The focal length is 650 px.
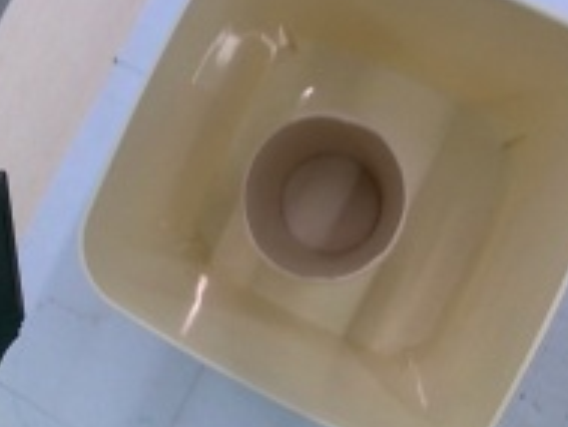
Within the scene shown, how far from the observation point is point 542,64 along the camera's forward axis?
254 millimetres

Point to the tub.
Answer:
(380, 175)

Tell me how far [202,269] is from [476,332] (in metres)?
0.150

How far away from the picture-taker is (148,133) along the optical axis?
24.3 centimetres

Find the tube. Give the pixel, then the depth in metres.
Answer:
(323, 196), 0.358 metres

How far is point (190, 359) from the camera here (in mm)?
370

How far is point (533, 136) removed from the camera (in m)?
0.318

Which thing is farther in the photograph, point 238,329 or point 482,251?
point 482,251

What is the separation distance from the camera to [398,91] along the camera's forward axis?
1.175 ft

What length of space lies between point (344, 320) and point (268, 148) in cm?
11.9

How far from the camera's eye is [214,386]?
368 millimetres

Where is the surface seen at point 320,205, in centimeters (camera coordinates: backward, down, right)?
(-35.9, -0.5, 1.9)

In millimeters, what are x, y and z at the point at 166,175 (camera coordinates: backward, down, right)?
(-293, -17, -53)

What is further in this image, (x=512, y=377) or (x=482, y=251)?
(x=482, y=251)

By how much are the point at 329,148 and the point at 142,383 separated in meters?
0.169

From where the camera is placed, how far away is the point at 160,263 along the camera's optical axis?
319 mm

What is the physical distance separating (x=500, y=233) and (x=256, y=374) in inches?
6.36

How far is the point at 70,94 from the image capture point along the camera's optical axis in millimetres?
393
